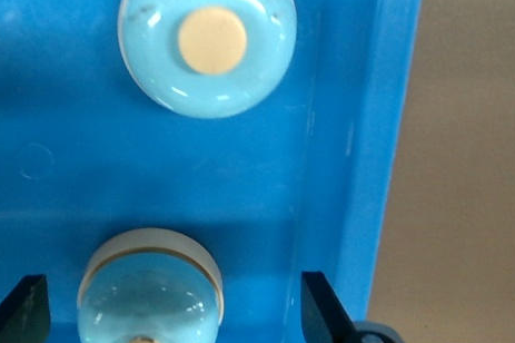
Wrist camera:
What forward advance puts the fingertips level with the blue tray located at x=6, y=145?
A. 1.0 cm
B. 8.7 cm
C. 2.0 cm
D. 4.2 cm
C

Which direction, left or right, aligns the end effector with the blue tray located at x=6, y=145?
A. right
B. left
B

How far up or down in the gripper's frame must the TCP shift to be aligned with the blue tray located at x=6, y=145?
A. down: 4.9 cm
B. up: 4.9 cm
B

